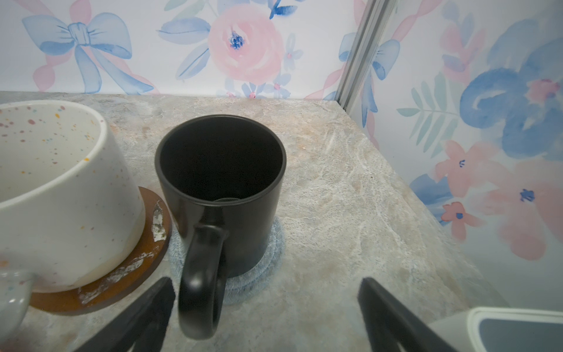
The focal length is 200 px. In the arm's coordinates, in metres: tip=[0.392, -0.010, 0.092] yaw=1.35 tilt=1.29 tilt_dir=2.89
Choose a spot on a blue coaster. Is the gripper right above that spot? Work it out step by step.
Blue coaster: at (245, 285)
Spot straight below the gripper: (252, 330)
Error right in the image ~ -0.007 m
Error up in the image ~ 0.028 m
Image right, in the arm's axes = (cos(yaw), sin(yaw)) = (cos(1.35), sin(1.35)) = (0.219, 0.976)
Image up, in the arm's axes = (-sin(yaw), cos(yaw)) = (-0.976, 0.219)
Move = error right * image right + error up * image up = -0.007 * (0.219, 0.976) + 0.028 * (-0.976, 0.219) = (-0.029, -0.001) m
New position = tip + move = (0.392, -0.010) + (-0.029, -0.001) = (0.363, -0.011) m
Length of the move = sqrt((-0.029)**2 + (-0.001)**2) = 0.029 m
Lined up (within 0.02 m)? 0.029 >= 0.02, so no
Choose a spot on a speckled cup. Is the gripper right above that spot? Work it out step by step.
Speckled cup: at (73, 207)
Spot straight below the gripper: (252, 330)
Error right in the image ~ -0.098 m
Error up in the image ~ 0.029 m
Image right, in the arm's axes = (cos(yaw), sin(yaw)) = (cos(1.35), sin(1.35)) = (0.219, 0.976)
Image up, in the arm's axes = (-sin(yaw), cos(yaw)) = (-0.976, 0.219)
Move = error right * image right + error up * image up = -0.098 * (0.219, 0.976) + 0.029 * (-0.976, 0.219) = (-0.050, -0.089) m
New position = tip + move = (0.392, -0.010) + (-0.050, -0.089) = (0.342, -0.099) m
Length of the move = sqrt((-0.050)**2 + (-0.089)**2) = 0.102 m
Lined up (within 0.02 m)? 0.102 >= 0.02, so no
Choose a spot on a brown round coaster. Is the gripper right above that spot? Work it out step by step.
Brown round coaster: at (79, 301)
Spot straight below the gripper: (252, 330)
Error right in the image ~ -0.124 m
Error up in the image ~ 0.012 m
Image right, in the arm's axes = (cos(yaw), sin(yaw)) = (cos(1.35), sin(1.35)) = (0.219, 0.976)
Image up, in the arm's axes = (-sin(yaw), cos(yaw)) = (-0.976, 0.219)
Move = error right * image right + error up * image up = -0.124 * (0.219, 0.976) + 0.012 * (-0.976, 0.219) = (-0.039, -0.118) m
New position = tip + move = (0.392, -0.010) + (-0.039, -0.118) = (0.353, -0.128) m
Length of the move = sqrt((-0.039)**2 + (-0.118)**2) = 0.124 m
Lined up (within 0.02 m)? 0.124 >= 0.02, so no
